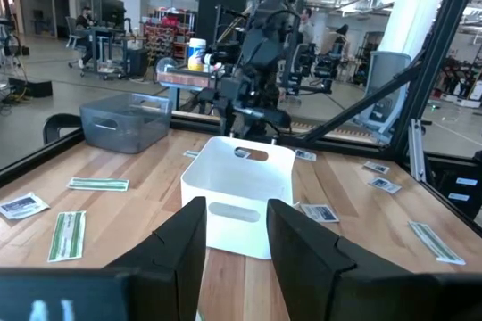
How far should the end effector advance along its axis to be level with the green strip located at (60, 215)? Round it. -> Approx. 9 inches
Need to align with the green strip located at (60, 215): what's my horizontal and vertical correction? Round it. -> Left 9 inches, then down 5 inches
